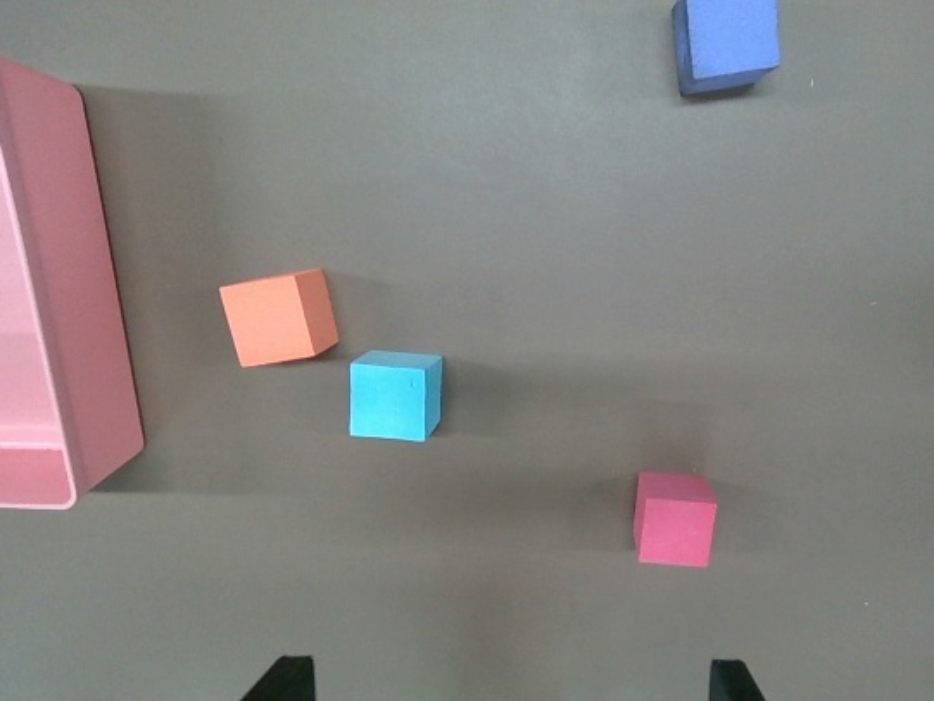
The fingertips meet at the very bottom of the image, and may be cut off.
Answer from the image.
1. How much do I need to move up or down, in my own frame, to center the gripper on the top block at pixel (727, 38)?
Up: 29.2 centimeters.
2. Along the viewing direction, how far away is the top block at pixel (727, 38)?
44.3 centimeters.
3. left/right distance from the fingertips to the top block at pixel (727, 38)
Right: 12.3 centimeters.
